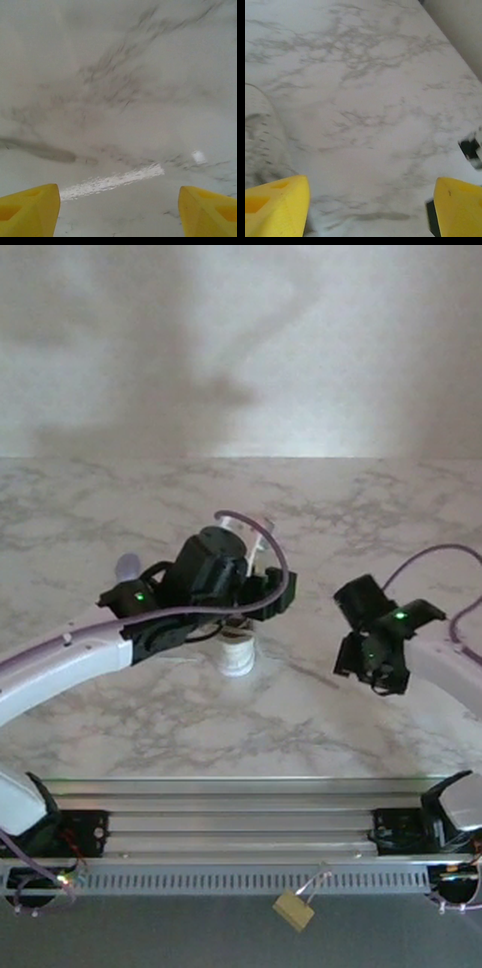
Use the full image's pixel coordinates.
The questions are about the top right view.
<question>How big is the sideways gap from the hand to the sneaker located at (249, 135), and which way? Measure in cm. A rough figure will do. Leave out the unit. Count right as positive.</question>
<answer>-15</answer>
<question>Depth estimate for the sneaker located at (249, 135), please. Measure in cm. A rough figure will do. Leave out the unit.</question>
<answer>25</answer>
